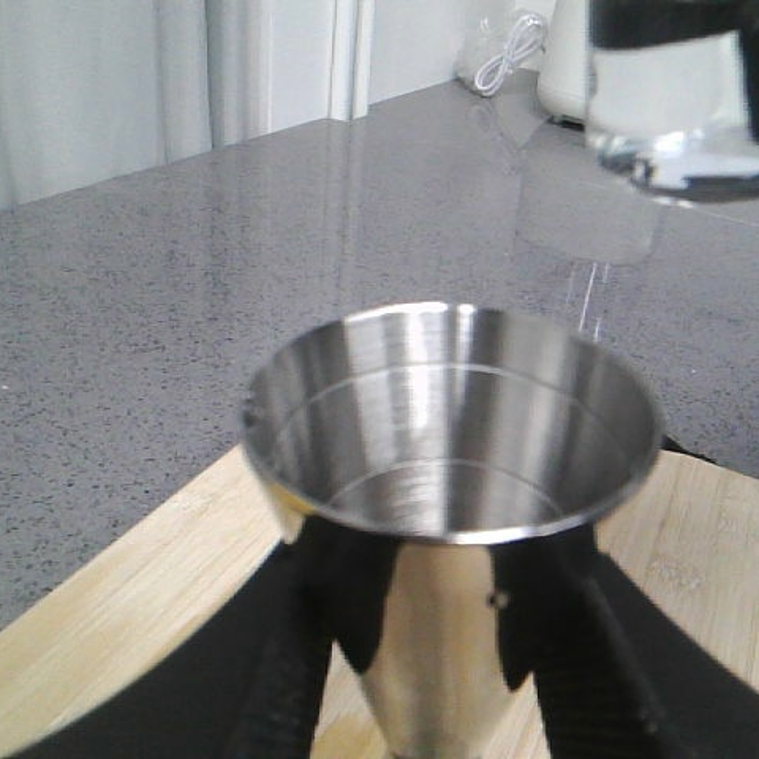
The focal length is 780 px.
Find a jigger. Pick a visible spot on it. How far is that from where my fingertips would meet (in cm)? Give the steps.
Where the fingertips would meet: at (437, 569), depth ≈ 11.6 cm
Jigger: at (441, 449), depth ≈ 11.3 cm
Forward = object depth - fingertip depth = 11.3 - 11.6 = -0.3 cm
Right of the fingertips ≈ 0.1 cm
Down from the fingertips ≈ -1.8 cm
Distance = √(forward² + right² + down²) = √((-0.3)² + 0.1² + (-1.8)²) = 1.8 cm
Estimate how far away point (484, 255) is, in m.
0.613
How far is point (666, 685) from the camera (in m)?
0.073
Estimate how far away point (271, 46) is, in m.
0.780
